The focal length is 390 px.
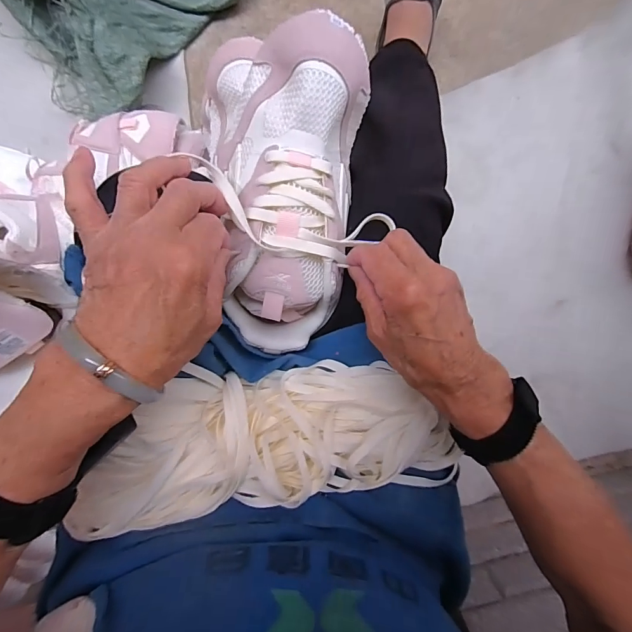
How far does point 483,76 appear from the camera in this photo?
67.0cm

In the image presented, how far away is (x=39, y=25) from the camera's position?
1.856 ft

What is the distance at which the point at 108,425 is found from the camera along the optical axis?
7.87 inches

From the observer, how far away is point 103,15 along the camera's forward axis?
1.765 feet

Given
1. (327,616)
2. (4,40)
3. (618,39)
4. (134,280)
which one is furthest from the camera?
(618,39)

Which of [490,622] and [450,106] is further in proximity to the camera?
[450,106]

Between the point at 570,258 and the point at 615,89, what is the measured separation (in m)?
0.299

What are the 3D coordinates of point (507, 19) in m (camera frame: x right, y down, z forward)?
(0.327, -0.504, 0.658)

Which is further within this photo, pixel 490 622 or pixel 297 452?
pixel 490 622

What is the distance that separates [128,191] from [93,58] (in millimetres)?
480

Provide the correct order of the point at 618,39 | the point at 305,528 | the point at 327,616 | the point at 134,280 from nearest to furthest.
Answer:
1. the point at 134,280
2. the point at 327,616
3. the point at 305,528
4. the point at 618,39

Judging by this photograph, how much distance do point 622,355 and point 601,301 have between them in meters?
0.118

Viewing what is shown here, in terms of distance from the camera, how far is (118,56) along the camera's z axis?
53.6cm

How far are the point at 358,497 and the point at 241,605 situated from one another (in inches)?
4.90

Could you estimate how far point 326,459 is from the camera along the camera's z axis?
0.309 metres

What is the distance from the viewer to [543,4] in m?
0.667

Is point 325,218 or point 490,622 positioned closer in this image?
point 325,218

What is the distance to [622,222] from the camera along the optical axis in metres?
0.728

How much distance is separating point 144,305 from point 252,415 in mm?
153

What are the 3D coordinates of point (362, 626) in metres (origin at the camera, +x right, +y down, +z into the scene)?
(0.027, 0.183, 0.228)

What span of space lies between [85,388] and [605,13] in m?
0.960

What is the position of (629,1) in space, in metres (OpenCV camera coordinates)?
(0.529, -0.530, 0.652)

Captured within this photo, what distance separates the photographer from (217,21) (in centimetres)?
62.2
